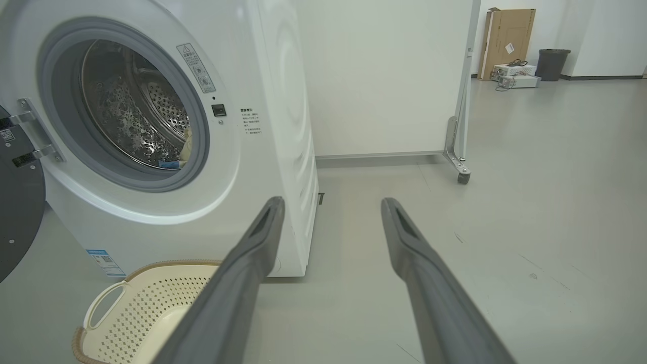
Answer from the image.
[request] Tell me if the washing machine @ column 152, row 213 is nearer to the camera than 30 centimeters. (yes/no)
[reply] No.
[request] From the camera, how far is the spot at column 546, row 139?
[reply] Approximately 122.7 centimeters.
[request] Is the spot at column 416, row 246 nearer the camera than the spot at column 432, row 48, or is it the reverse?
[reply] The spot at column 416, row 246.
[request] Can you tell how far the spot at column 197, row 141 is from the camera?
[reply] Approximately 44.1 centimeters.
[request] Could you work out the distance between the washing machine @ column 152, row 213 and the spot at column 416, row 246?
[reply] Approximately 61.2 centimeters.
[request] How far is the spot at column 546, row 139 from the spot at column 432, row 48?
[reply] Approximately 89.7 centimeters.
[request] Looking at this photo, is the spot at column 348, row 307 farther from the camera than the spot at column 47, row 291? (yes/no)
[reply] No.
[request] How far is the spot at column 567, row 213 from me, looking through this camera?
[reply] Approximately 75.5 centimeters.
